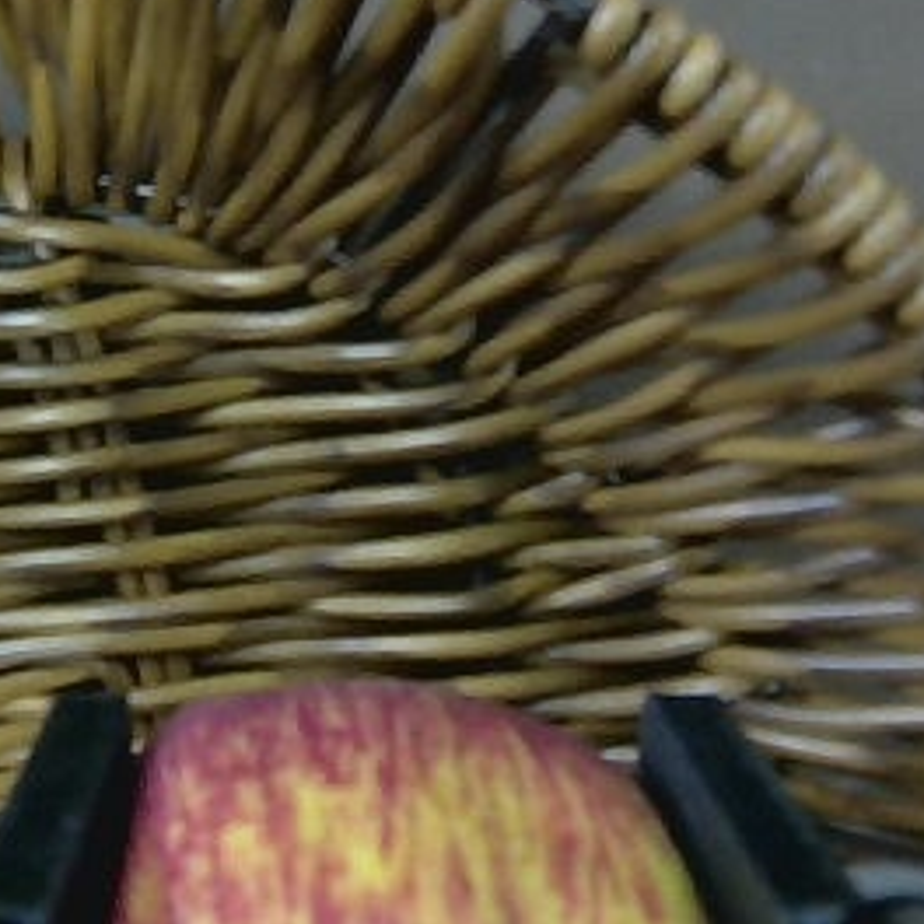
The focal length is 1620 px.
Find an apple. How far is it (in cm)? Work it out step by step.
Location: (397, 887)
Opposite edges: (124, 889), (691, 889)
Apparent size = 691 − 124 = 567 px
Physical size ≈ 4.1 cm
Distance = focal length × physical size / apparent size = 1620 × 4.1 / 567 = 11.7 cm
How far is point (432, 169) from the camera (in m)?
0.159
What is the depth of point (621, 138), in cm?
15.4
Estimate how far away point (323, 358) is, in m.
0.168
